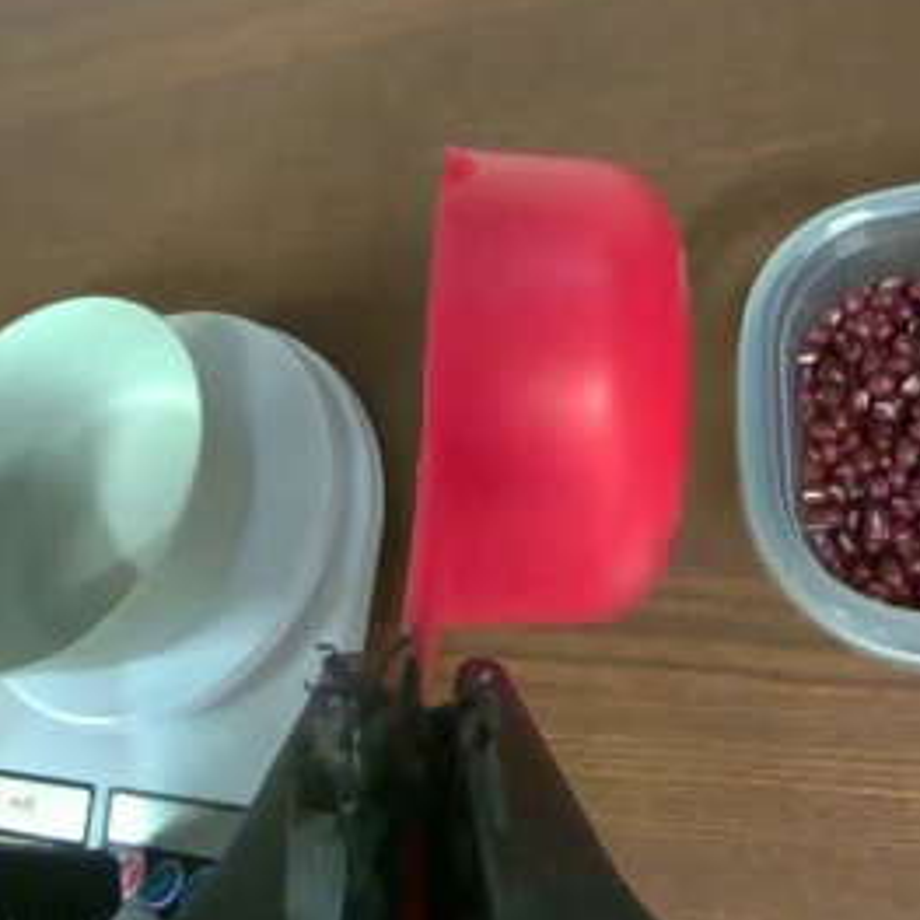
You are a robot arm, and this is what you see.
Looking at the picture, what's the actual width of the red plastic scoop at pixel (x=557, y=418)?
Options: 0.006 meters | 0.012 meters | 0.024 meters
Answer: 0.024 meters
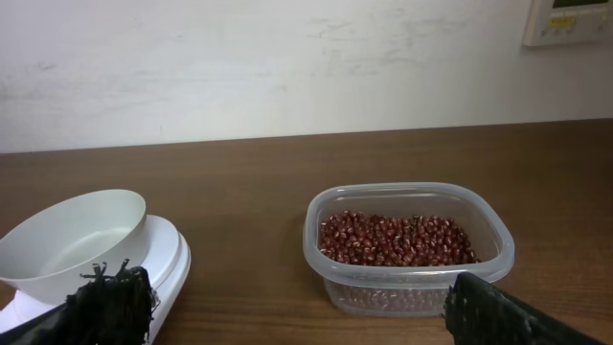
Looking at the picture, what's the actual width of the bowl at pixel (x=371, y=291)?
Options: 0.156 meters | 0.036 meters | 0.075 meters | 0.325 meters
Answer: 0.156 meters
